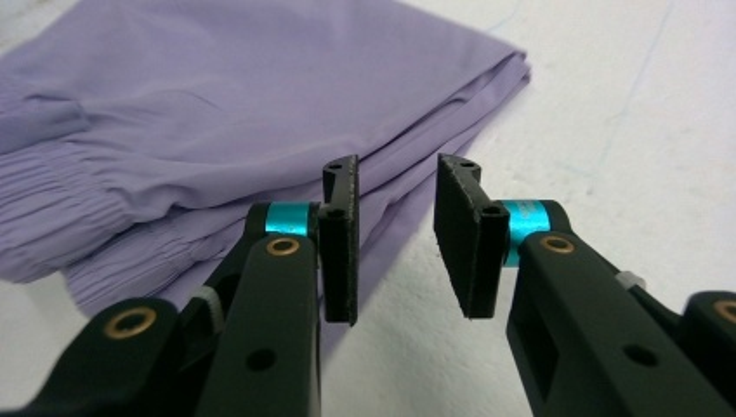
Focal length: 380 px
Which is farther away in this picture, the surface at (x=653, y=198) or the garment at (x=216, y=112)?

The garment at (x=216, y=112).

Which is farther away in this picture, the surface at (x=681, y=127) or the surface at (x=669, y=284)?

The surface at (x=681, y=127).

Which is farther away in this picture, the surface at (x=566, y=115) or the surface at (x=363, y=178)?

The surface at (x=566, y=115).

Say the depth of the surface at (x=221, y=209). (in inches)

6 in.

